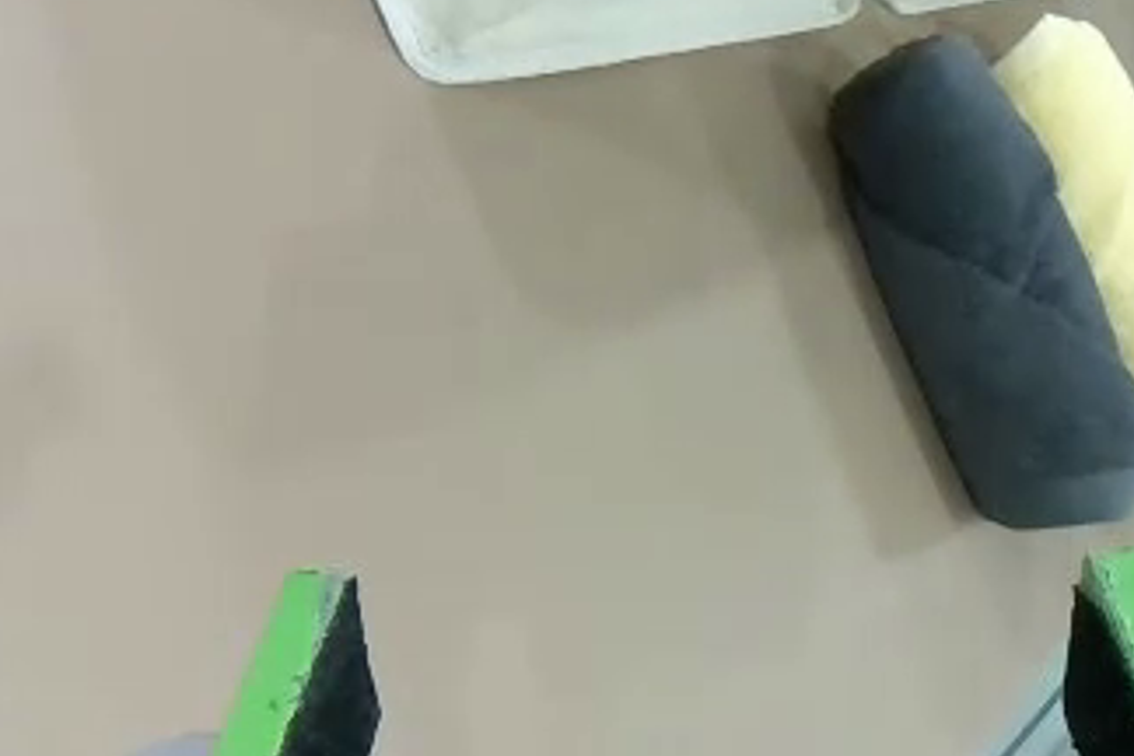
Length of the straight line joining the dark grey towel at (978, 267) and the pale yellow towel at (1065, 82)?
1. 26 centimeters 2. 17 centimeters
2.
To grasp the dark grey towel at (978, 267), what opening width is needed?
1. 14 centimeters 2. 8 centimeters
2.
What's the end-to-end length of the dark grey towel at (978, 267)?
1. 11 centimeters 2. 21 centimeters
2.
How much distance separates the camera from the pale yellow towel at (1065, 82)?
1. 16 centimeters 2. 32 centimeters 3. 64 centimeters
3.
